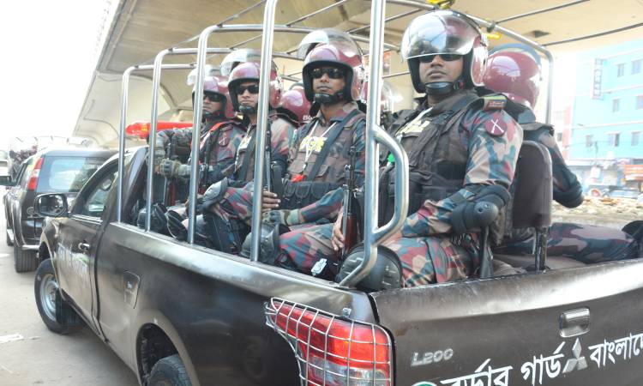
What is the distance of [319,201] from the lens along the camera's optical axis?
8.54ft

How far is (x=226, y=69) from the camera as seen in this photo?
414 centimetres

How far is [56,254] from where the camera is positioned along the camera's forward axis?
3949 mm

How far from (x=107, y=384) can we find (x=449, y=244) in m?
2.67

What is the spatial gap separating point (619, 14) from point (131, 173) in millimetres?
5269

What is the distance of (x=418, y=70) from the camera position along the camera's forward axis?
258cm

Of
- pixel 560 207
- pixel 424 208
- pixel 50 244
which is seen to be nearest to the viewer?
pixel 424 208

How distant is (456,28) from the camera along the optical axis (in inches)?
92.5

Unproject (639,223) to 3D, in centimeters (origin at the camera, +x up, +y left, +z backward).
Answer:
(-15, -159, -270)

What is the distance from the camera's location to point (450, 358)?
1422 mm

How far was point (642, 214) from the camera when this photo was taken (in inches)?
342

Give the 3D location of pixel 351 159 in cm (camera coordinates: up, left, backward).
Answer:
(12, -11, -198)

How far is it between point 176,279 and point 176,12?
11742mm

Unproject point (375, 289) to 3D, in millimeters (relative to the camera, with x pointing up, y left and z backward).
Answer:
(-266, -148, -1492)

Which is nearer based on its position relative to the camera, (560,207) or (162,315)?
(162,315)

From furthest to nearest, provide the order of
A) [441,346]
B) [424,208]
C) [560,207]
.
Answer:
[560,207] → [424,208] → [441,346]

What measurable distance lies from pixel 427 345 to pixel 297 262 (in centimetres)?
93

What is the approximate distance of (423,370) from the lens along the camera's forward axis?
138 centimetres

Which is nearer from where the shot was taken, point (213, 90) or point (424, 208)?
point (424, 208)

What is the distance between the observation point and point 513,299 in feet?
5.17

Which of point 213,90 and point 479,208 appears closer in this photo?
point 479,208

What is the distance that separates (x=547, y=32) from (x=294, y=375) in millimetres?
5440

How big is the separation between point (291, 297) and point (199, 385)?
0.63 metres
